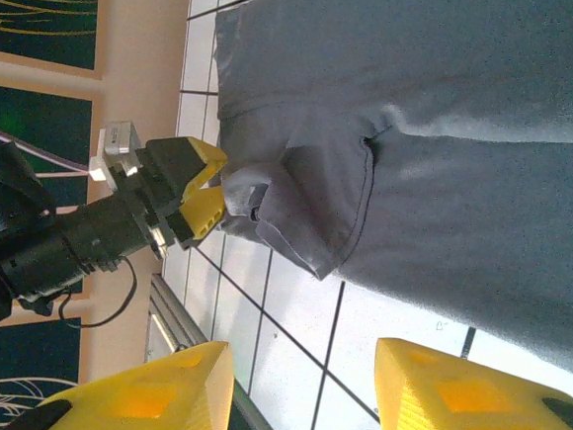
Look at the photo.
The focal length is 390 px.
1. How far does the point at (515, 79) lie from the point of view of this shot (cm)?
Roughly 18.4cm from the viewpoint.
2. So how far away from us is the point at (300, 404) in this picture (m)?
0.328m or so.
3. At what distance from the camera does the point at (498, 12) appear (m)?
The point at (498, 12) sits about 0.191m away.
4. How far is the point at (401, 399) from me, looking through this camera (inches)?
2.8in from the camera.
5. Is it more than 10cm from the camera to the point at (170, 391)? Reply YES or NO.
NO.
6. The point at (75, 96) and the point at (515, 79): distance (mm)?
Around 562mm.
